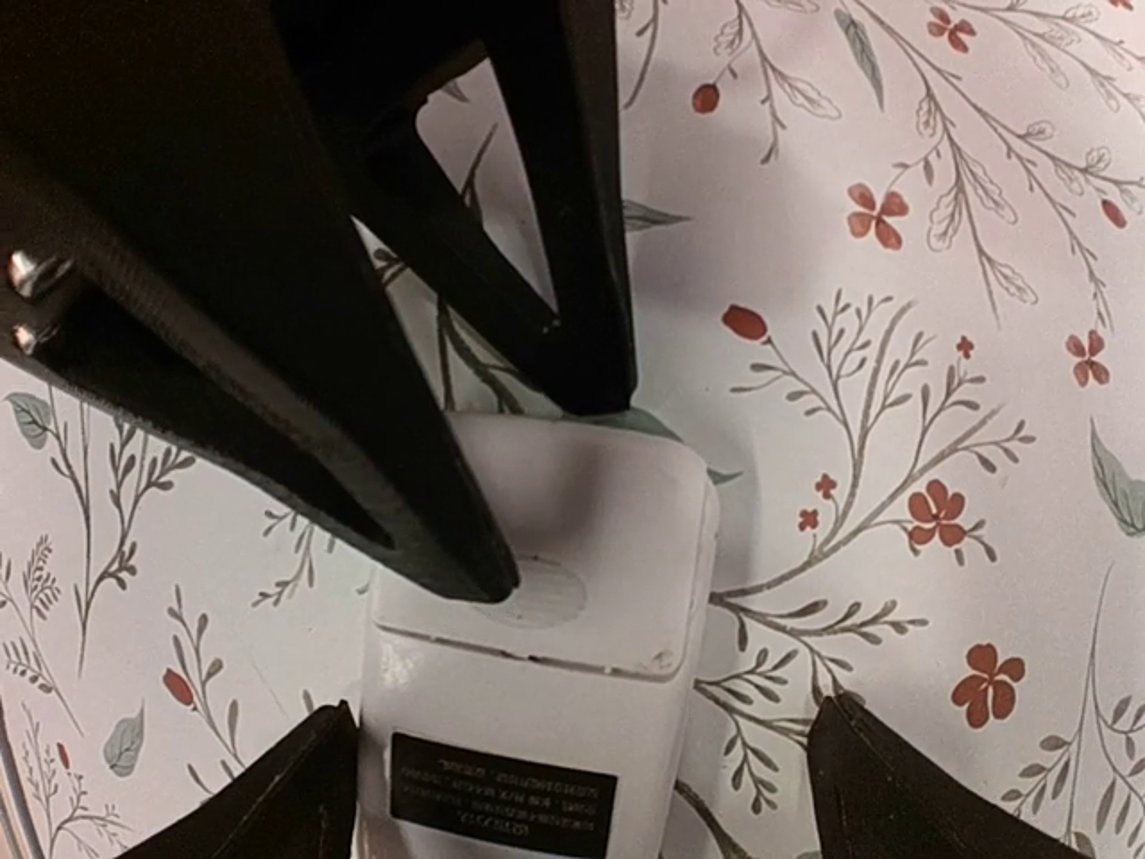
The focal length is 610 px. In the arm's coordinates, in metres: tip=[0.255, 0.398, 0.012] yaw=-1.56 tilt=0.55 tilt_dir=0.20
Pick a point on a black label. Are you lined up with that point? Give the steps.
Black label: pixel (462, 791)
Where the gripper would land: (582, 741)
Offset right in the picture: about -0.018 m
Offset up in the picture: about -0.007 m
Picture right, in the arm's axes = (cos(yaw), sin(yaw)) = (cos(-1.56), sin(-1.56)) = (0.011, -1.000)
Picture up, in the arm's axes = (-sin(yaw), cos(yaw)) = (1.000, 0.011)
Move = offset right * picture right + offset up * picture up = -0.018 * (0.011, -1.000) + (-0.007) * (1.000, 0.011) = (-0.007, 0.018) m
Target = tip + move = (0.255, 0.398) + (-0.007, 0.018) = (0.248, 0.416) m
Length of the move = sqrt((-0.007)^2 + 0.018^2) = 0.019 m
Lined up (within 0.02 m)? 0.019 < 0.02, so yes
